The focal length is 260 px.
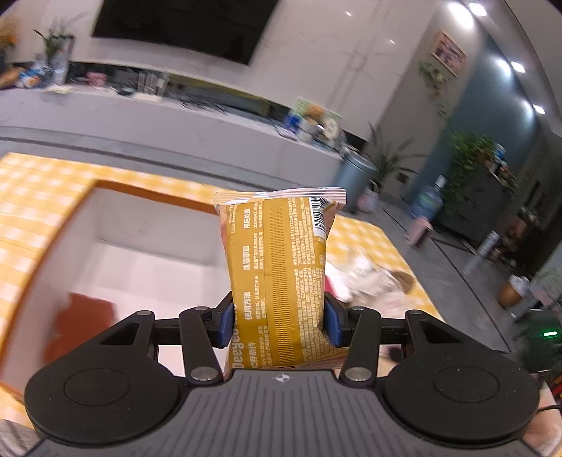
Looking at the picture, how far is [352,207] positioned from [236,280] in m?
1.889

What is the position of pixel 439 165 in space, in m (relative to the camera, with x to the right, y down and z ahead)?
(1.699, -0.741, 2.374)

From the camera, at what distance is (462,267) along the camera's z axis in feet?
6.890

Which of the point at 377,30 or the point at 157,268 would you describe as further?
the point at 377,30

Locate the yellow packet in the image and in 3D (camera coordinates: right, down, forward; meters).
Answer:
[278, 271], at (-0.001, 0.017, 0.122)

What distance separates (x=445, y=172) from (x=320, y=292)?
3.016m

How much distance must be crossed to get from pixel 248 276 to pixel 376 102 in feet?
7.281

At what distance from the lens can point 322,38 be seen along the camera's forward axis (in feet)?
4.849

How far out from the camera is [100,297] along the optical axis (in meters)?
0.274

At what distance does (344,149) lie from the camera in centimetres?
196.5

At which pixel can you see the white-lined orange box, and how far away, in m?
[105, 225], 0.337 m

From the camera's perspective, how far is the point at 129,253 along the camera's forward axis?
350mm

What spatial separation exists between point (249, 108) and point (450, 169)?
219.3 centimetres

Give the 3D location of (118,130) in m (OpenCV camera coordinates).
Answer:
(-1.064, -0.682, 1.395)

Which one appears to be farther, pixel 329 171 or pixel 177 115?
pixel 329 171

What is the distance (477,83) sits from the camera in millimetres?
1767

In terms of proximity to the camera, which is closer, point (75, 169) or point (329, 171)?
point (75, 169)

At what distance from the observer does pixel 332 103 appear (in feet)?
6.008

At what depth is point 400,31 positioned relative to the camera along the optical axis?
1466mm
